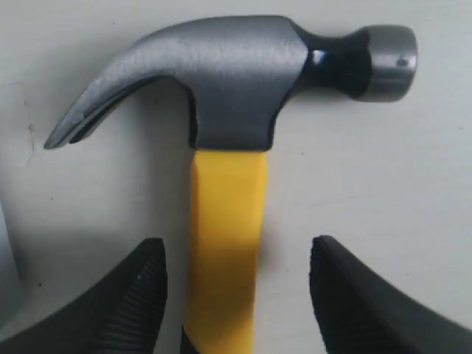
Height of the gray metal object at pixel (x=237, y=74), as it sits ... 0.028 meters
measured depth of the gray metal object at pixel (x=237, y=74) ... 0.101 meters
